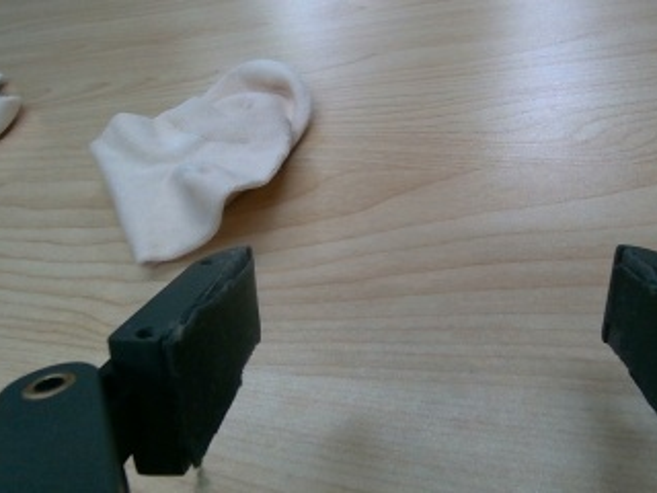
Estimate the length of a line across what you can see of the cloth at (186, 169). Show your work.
Real size ~ 8.8 cm
Opposite edges: (113, 199), (309, 119)
Size in the image = sqrt((309 - 113)**2 + (199 - 119)**2) = 212 px
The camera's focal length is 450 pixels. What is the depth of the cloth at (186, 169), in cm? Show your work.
Distance from the camera = focal length * real size / size in the image = 450 * 8.8 / 212 = 18.7 cm
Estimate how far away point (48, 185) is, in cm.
22.3
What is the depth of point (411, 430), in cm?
11.3
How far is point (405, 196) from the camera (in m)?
0.167
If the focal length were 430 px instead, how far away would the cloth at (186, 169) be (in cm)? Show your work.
Distance from the camera = focal length * real size / size in the image = 430 * 8.8 / 212 = 17.8 cm
